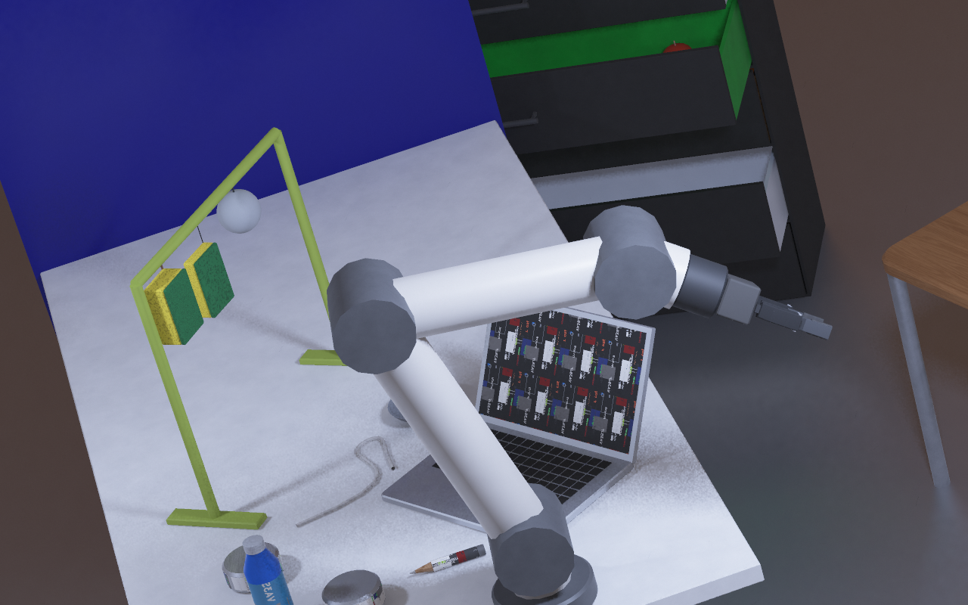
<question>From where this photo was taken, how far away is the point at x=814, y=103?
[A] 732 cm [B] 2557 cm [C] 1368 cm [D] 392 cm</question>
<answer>[A] 732 cm</answer>
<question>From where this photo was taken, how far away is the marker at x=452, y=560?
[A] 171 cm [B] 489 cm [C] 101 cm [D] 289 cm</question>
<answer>[B] 489 cm</answer>
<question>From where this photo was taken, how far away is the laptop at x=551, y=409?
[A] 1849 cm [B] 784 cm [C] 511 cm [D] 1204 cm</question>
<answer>[C] 511 cm</answer>
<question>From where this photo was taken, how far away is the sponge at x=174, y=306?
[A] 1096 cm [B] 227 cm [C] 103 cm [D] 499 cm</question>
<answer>[D] 499 cm</answer>
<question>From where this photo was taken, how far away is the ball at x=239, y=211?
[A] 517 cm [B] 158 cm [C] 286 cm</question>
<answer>[A] 517 cm</answer>
